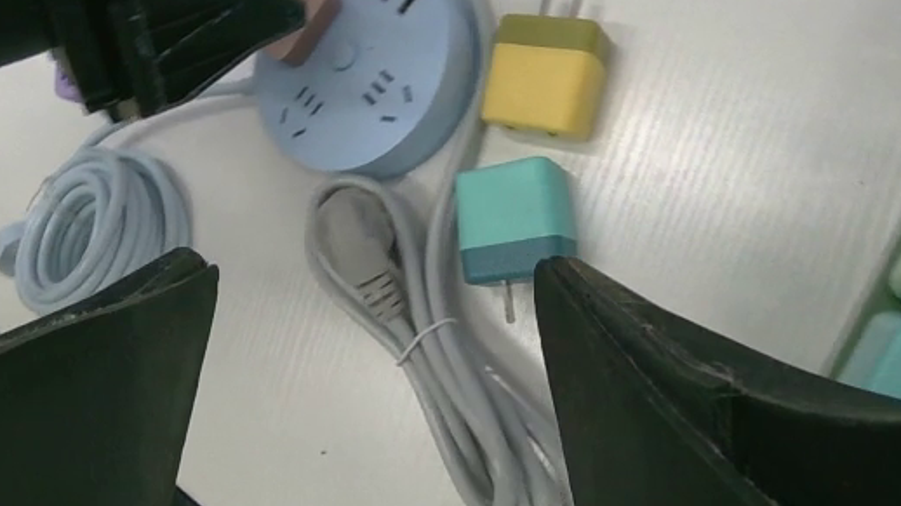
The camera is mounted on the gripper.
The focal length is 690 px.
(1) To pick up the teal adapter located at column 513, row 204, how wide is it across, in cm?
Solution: 4.4
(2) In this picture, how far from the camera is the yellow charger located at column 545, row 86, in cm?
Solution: 26.1
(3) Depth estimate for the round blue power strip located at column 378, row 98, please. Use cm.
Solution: 29.7
